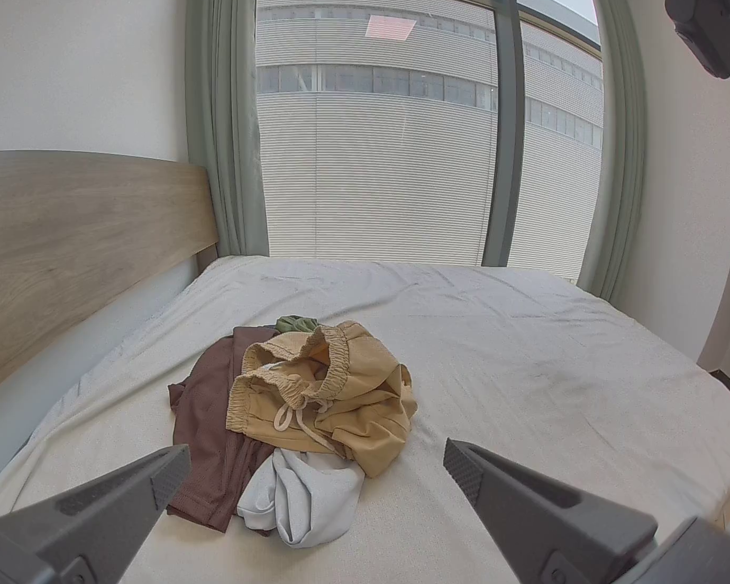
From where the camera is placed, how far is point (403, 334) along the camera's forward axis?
28.21 inches

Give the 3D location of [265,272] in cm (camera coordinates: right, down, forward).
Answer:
(-42.1, -8.9, 112.2)

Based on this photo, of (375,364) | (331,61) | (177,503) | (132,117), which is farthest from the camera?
(331,61)

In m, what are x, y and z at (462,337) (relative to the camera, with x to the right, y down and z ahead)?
(0.263, 0.119, 0.727)

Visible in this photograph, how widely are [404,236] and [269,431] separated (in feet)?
4.684

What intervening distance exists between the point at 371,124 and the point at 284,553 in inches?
65.66

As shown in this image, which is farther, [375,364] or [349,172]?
[349,172]

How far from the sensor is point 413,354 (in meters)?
0.634

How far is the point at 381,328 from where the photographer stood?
2.402ft

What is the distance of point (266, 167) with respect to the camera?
1349mm

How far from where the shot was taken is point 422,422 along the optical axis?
1.439 ft

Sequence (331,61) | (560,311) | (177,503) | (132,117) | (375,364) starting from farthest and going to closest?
(331,61), (560,311), (132,117), (375,364), (177,503)

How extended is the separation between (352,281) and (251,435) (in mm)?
823

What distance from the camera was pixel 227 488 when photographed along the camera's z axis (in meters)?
0.247

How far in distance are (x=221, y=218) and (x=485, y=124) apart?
1.587 metres

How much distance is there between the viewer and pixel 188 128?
1.042 meters

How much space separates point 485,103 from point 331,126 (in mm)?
933

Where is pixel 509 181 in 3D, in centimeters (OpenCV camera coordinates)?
(83.7, -62.9, 146.7)

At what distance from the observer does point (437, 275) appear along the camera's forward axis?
4.153 ft

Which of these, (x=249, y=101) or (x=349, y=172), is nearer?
(x=249, y=101)

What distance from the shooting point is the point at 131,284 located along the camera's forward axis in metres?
0.593

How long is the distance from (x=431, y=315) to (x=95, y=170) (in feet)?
3.350
